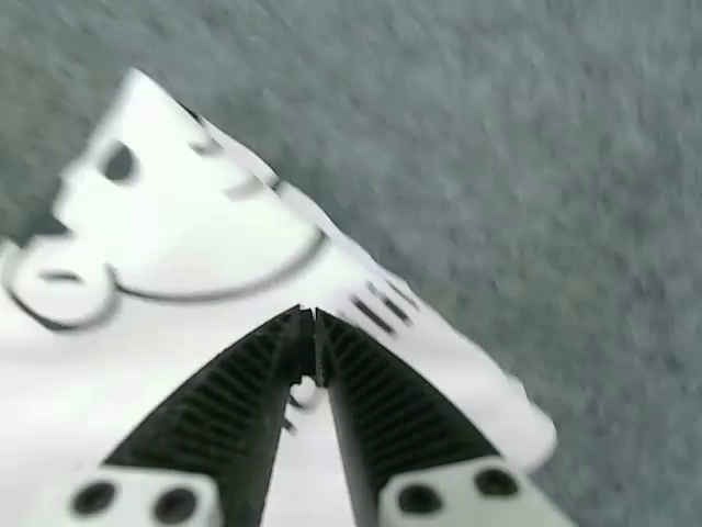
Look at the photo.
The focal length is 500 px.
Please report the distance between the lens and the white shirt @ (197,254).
164mm
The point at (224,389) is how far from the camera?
102mm
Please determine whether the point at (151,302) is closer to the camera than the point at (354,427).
No
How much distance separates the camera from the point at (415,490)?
77mm
